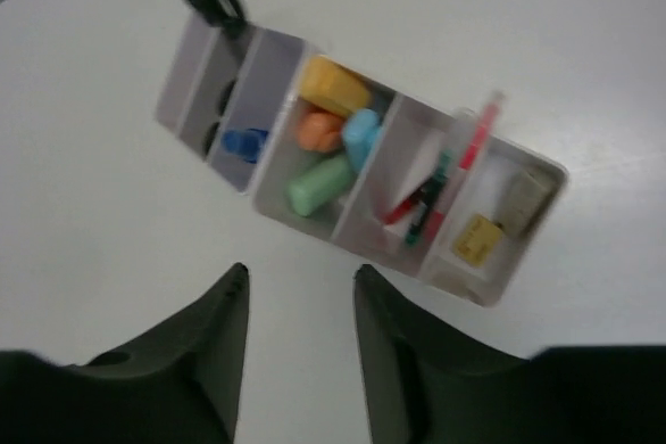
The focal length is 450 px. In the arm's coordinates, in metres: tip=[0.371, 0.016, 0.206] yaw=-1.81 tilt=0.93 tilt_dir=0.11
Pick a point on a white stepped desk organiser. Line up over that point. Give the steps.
White stepped desk organiser: at (265, 60)
Spot straight below the gripper: (416, 237)
Gap right in the picture ~ -0.074 m
Gap up in the picture ~ 0.113 m
Picture right, in the arm's axes = (cos(yaw), sin(yaw)) = (cos(-1.81), sin(-1.81)) = (-0.237, -0.972)
Picture up, in the arm's axes = (-sin(yaw), cos(yaw)) = (0.972, -0.237)
Move = gap right * picture right + gap up * picture up = -0.074 * (-0.237, -0.972) + 0.113 * (0.972, -0.237) = (0.127, 0.045) m
Target = tip + move = (0.371, 0.016) + (0.127, 0.045) = (0.498, 0.061) m
Distance to move = sqrt(0.127**2 + 0.045**2) = 0.135 m
Lined up already (within 0.02 m)? 0.135 >= 0.02, so no
